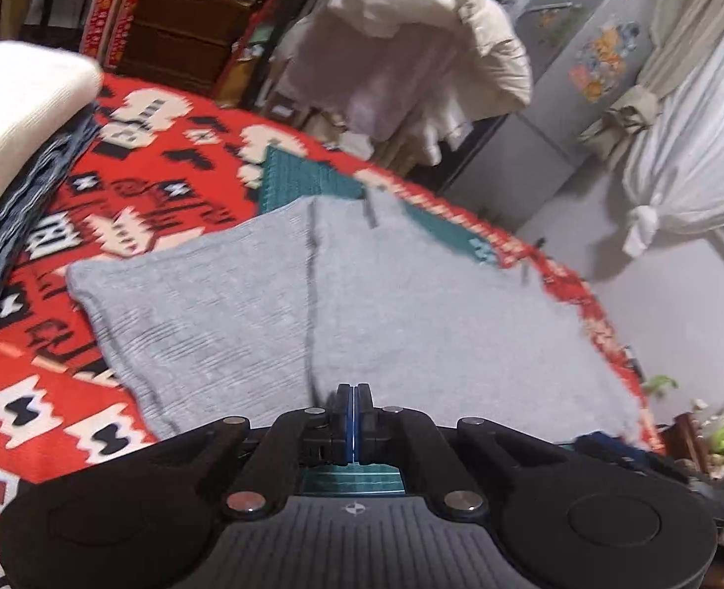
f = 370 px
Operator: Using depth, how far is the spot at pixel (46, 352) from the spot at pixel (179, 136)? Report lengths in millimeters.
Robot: About 223 mm
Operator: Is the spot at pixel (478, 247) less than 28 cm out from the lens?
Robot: No
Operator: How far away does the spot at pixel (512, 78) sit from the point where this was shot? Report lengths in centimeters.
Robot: About 68.9 cm
